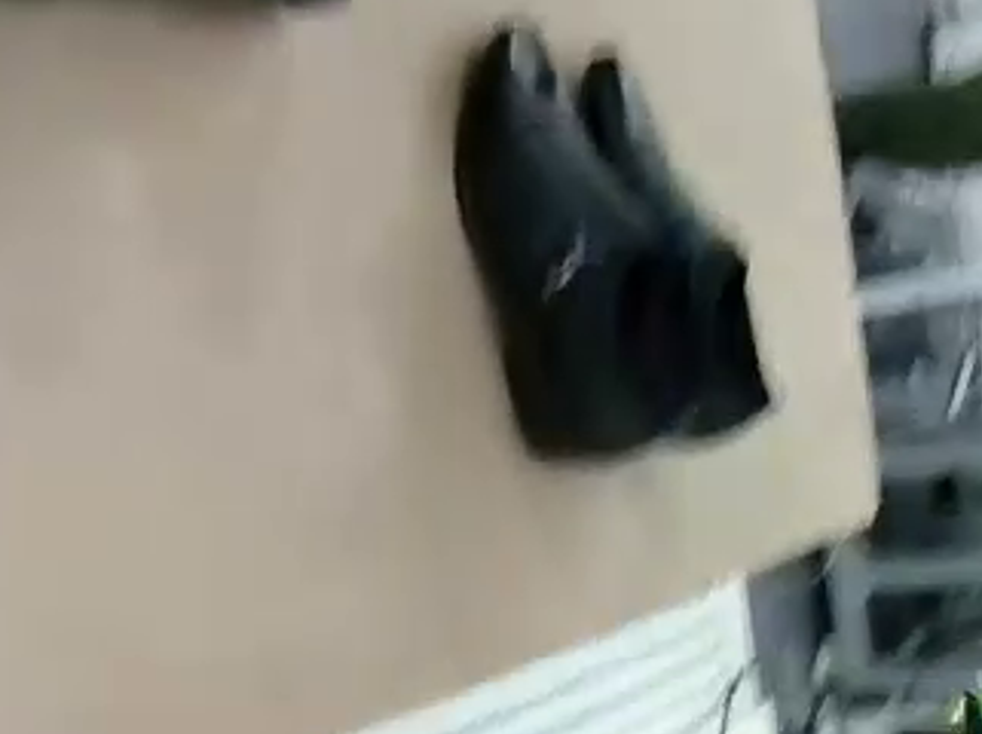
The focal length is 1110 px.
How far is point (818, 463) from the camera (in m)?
1.005
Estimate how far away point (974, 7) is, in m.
3.934
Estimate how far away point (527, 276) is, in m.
0.628
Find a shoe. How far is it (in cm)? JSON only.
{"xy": [616, 108], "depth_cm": 72.0}
